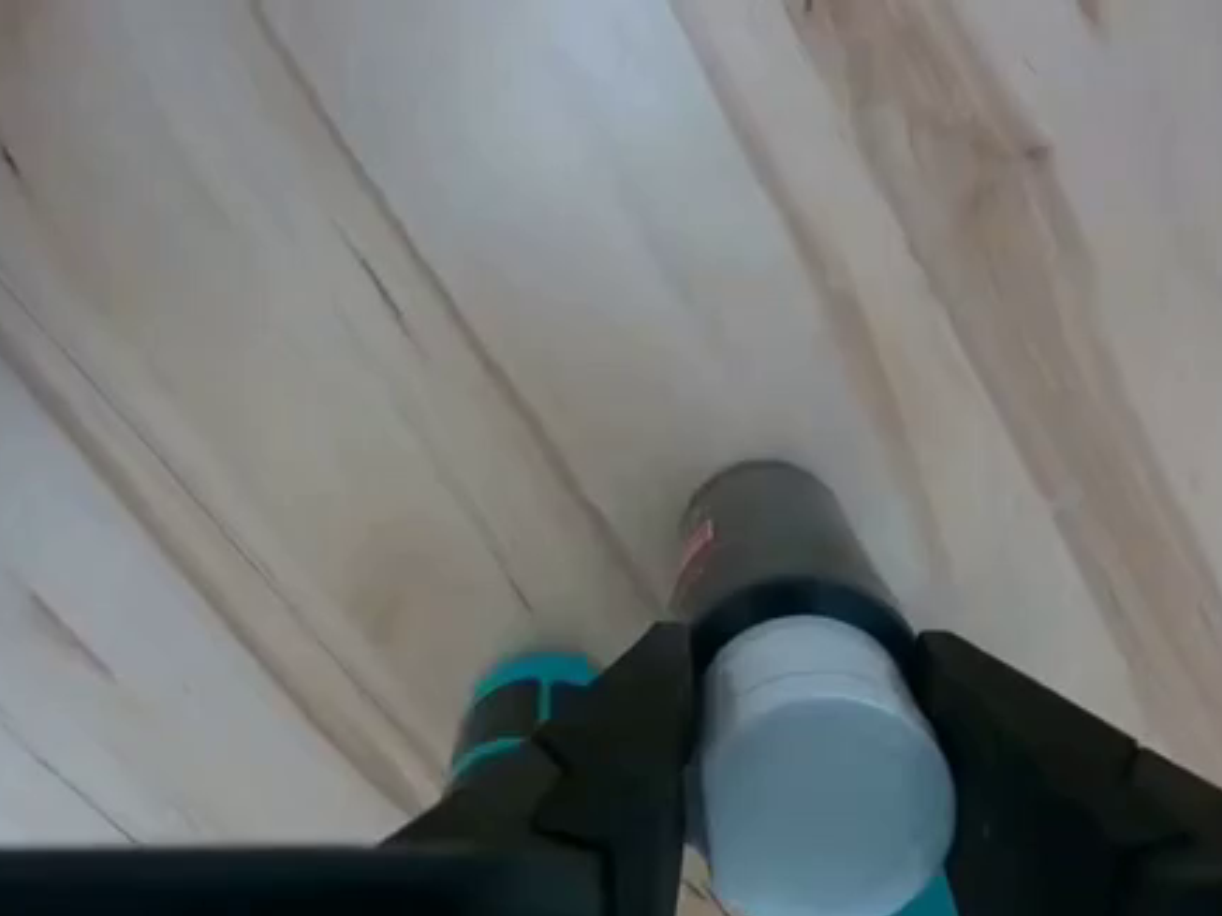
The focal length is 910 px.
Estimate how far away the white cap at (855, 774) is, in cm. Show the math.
Physical size ~ 2.4 cm
Endpoints: (700, 774), (948, 774)
Size in the image = 948 - 700 = 248 px
Distance from the camera = focal length * physical size / size in the image = 910 * 2.4 / 248 = 8.8 cm
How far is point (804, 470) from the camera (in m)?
0.183
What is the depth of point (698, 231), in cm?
16.8
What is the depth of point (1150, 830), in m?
0.061
